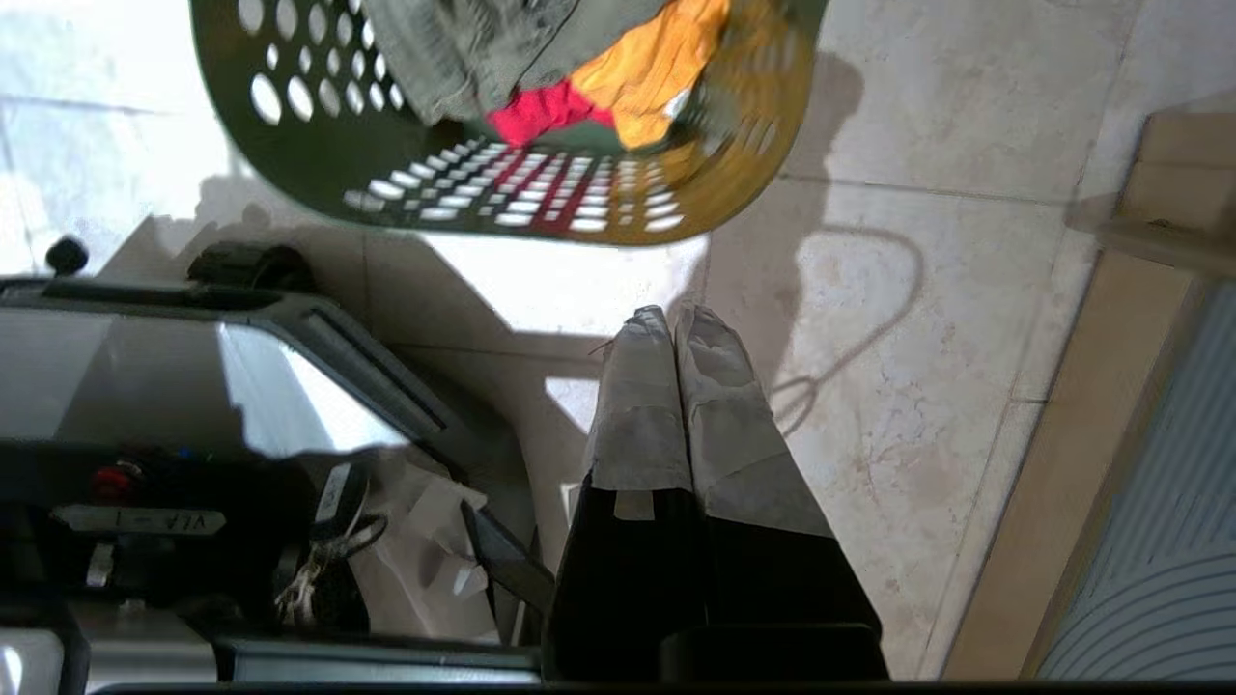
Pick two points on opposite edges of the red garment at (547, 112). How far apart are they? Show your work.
Real span ≈ 8.3 cm
Endpoints: (492, 124), (590, 103)
Apparent span = √((590 − 492)² + (124 − 103)²) = 100 px
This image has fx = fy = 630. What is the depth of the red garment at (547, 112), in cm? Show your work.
Distance from the camera = focal length × real span / apparent span = 630 × 8.3 / 100 = 52.3 cm
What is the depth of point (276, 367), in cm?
38.6
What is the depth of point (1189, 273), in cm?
49.4
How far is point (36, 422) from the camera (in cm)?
40.1
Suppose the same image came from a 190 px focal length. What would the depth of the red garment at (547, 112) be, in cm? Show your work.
Distance from the camera = focal length × real span / apparent span = 190 × 8.3 / 100 = 15.8 cm
